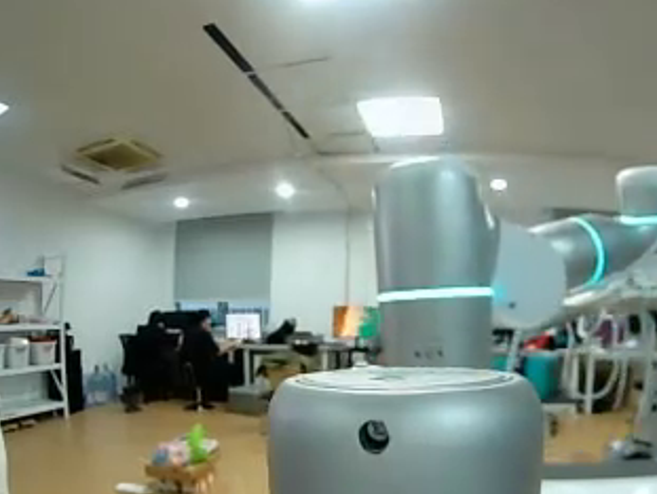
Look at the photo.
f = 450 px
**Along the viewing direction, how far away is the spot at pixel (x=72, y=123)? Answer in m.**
roughly 3.189 m

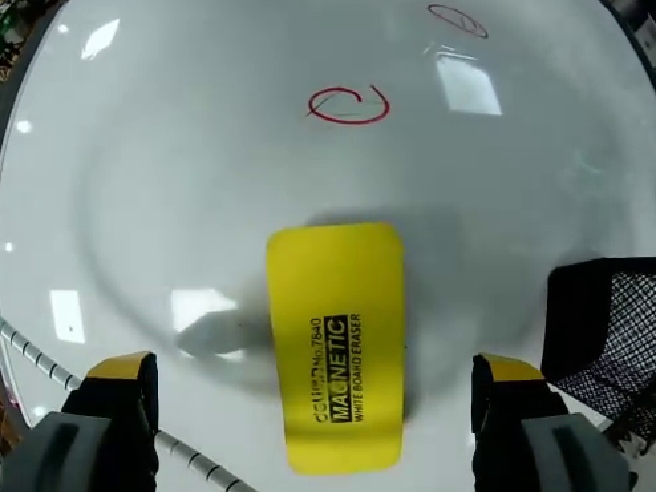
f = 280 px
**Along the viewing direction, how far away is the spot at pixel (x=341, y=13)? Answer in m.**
roughly 0.129 m

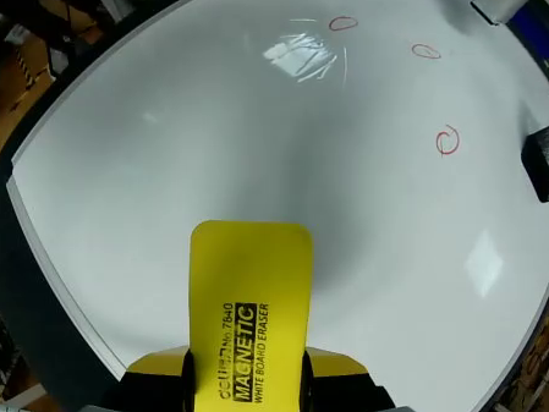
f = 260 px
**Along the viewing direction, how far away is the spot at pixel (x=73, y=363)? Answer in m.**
roughly 0.150 m

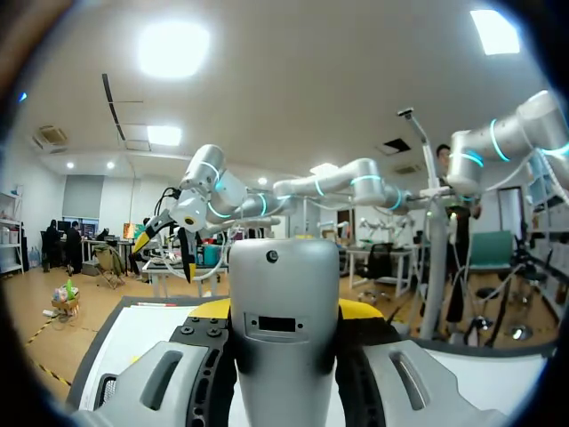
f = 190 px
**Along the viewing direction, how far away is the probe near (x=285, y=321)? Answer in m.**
roughly 0.070 m

